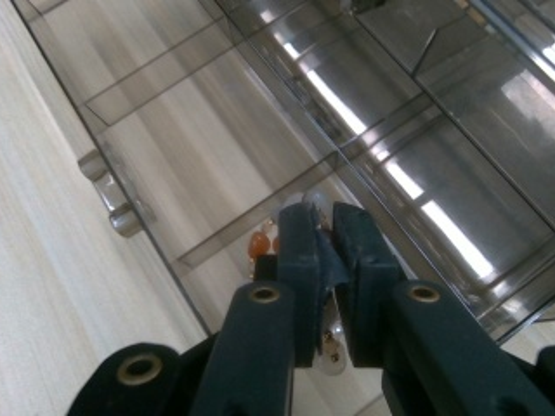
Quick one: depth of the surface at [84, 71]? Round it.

About 20cm.

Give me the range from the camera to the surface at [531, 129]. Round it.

About 9cm.

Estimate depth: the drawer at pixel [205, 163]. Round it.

About 18cm.

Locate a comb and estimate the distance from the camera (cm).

Not in this picture.

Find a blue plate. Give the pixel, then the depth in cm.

Not in frame.

